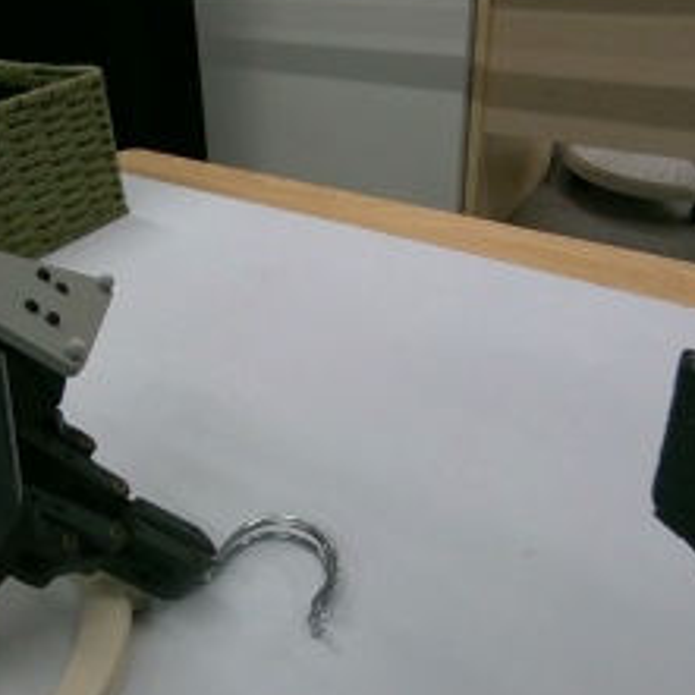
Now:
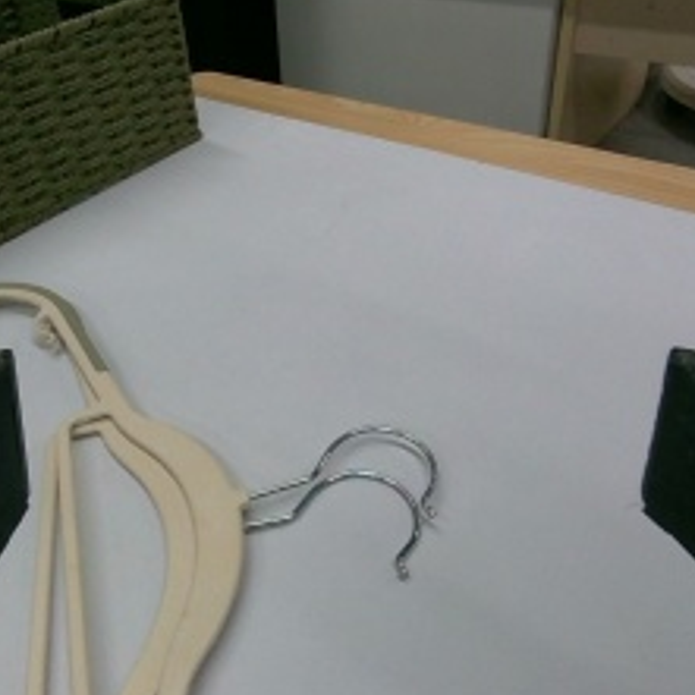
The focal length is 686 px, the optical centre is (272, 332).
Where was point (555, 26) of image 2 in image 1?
[465, 109]
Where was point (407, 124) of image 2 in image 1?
[325, 199]
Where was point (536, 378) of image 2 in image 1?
[441, 437]
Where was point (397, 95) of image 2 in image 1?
[324, 170]
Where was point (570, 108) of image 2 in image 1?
[483, 184]
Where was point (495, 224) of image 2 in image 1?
[404, 293]
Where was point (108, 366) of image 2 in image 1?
hidden
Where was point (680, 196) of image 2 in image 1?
[571, 265]
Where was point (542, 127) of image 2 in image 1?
[458, 202]
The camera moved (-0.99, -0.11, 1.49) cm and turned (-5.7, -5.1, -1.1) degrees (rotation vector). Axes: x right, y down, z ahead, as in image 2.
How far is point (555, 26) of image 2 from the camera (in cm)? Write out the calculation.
In image 1: (465, 109)
Lens distortion: small
With the camera's turn undone = (465, 109) rotated by (5.7, 5.1, 1.1) degrees = (547, 27)
Shift in x = 547 - 555 = -8 px, too small to triangulate
Estimated depth ≈ 138.2 cm
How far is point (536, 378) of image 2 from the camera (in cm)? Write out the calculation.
In image 1: (441, 437)
Lens distortion: small
With the camera's turn undone = (441, 437) rotated by (5.7, 5.1, 1.1) degrees = (504, 374)
Shift in x = 504 - 536 = -32 px
Pixels from centre = 504 - 272 = 232 px
Depth = (focal length · move right - pixels from centre · move ahead) / shift = (686 · (-0.99) - 232 · 1.49) / (-32) = (-679.14 - 345.68) / (-32) = -1024.82 / (-32) = 32.0 cm
